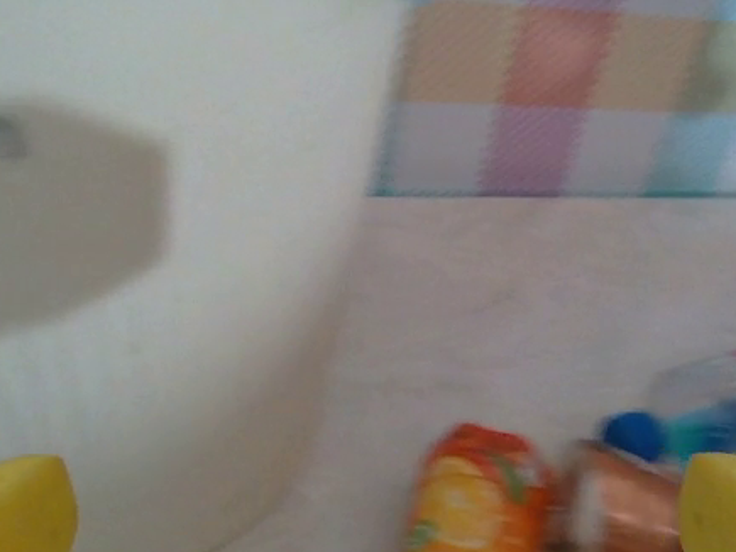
the spot at pixel (283,551) depth from viewpoint - 32 cm
the spot at pixel (119,454) depth from viewpoint - 23 cm
the spot at pixel (137,249) camera distance - 17 cm
distance camera to the spot at pixel (359,449) - 37 cm
